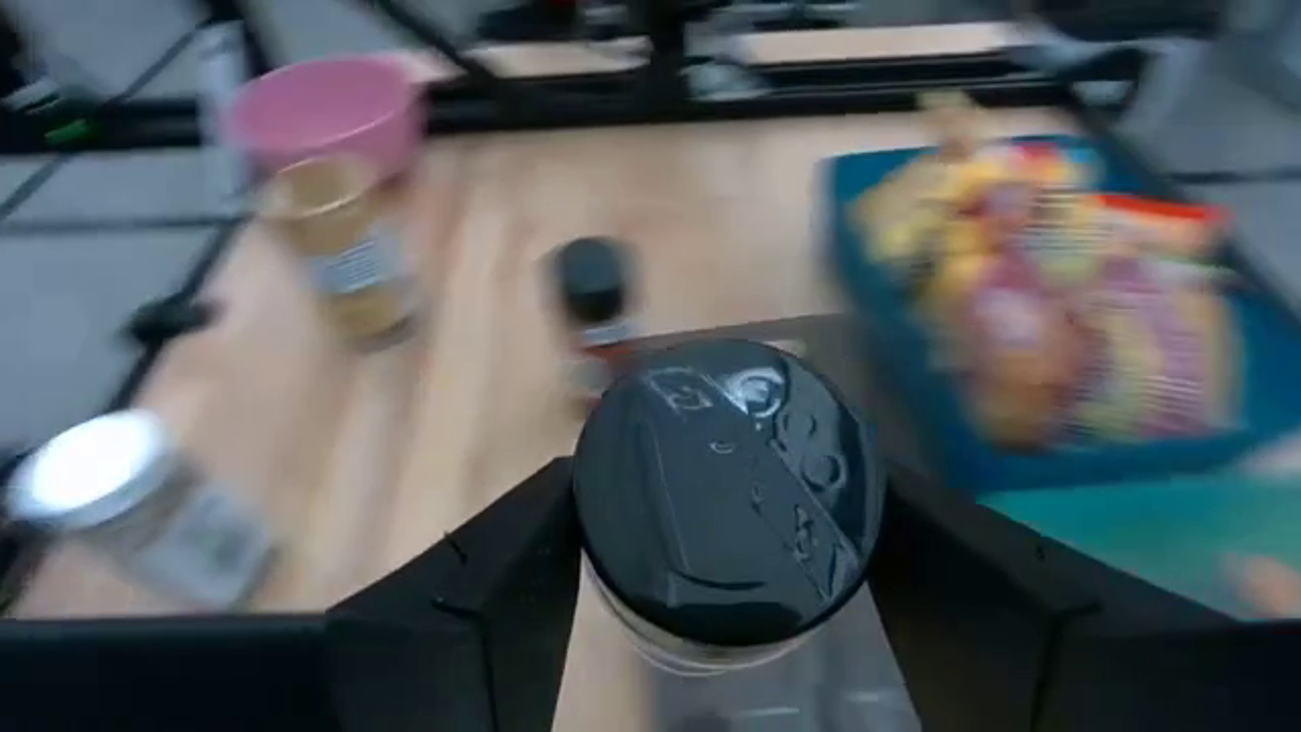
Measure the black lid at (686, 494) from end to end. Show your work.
Actual size: about 4.0 cm
Edge pixels: (576, 494), (883, 494)
Size in the image = 883 - 576 = 307 px
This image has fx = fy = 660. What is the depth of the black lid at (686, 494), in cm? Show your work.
Depth = focal length * actual size / size in the image = 660 * 4.0 / 307 = 8.6 cm
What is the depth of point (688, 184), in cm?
54.6
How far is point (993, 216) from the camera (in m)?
0.325
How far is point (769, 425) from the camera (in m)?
0.088
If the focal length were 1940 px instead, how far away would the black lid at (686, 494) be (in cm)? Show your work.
Depth = focal length * actual size / size in the image = 1940 * 4.0 / 307 = 25.3 cm
